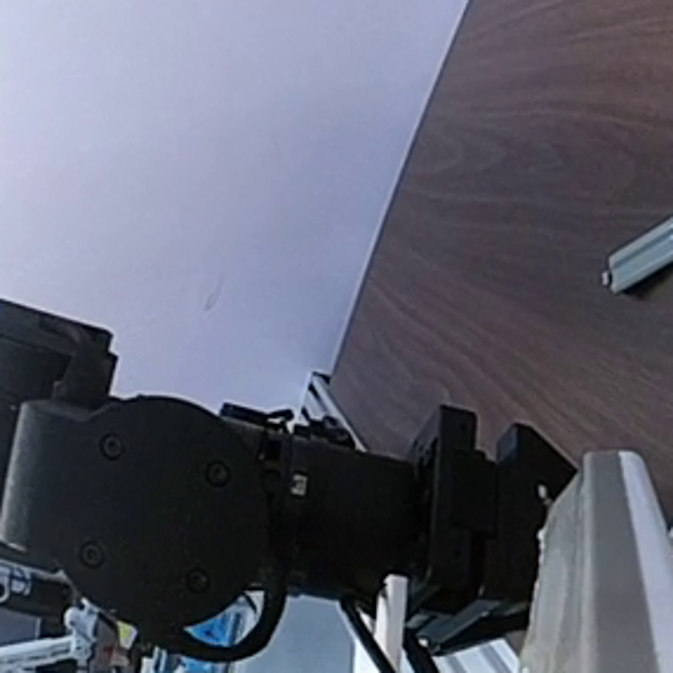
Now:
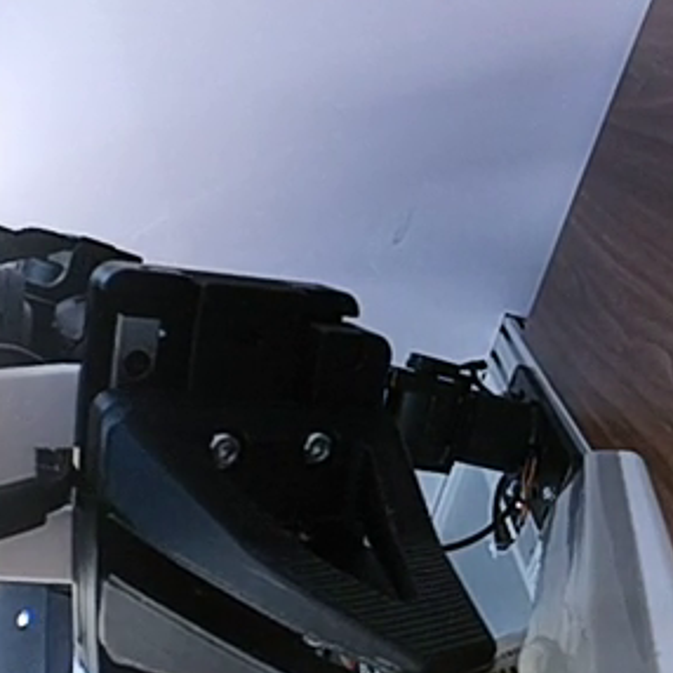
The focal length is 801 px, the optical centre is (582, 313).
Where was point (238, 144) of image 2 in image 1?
[64, 215]
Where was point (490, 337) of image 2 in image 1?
[300, 394]
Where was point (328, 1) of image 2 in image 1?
[146, 79]
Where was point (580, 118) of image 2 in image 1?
[374, 186]
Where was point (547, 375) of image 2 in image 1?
[350, 423]
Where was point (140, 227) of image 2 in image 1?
out of view
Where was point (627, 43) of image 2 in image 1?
[416, 115]
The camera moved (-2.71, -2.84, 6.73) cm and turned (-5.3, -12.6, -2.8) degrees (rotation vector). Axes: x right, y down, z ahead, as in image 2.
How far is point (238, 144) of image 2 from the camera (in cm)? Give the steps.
In image 1: (64, 215)
Lens distortion: too large to triangulate
Estimated depth ≈ 71.8 cm
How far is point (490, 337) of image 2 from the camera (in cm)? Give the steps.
In image 1: (300, 394)
Lens distortion: too large to triangulate
Estimated depth ≈ 85.2 cm
